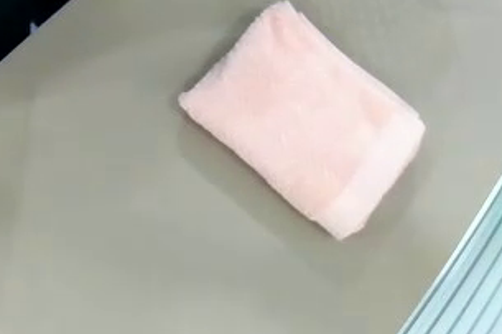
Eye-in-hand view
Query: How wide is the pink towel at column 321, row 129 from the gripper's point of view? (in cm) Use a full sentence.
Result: Edge to edge, the pink towel at column 321, row 129 spans 24.9 cm.
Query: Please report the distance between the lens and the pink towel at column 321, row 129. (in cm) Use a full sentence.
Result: The distance from the camera to the pink towel at column 321, row 129 is 68.4 cm.
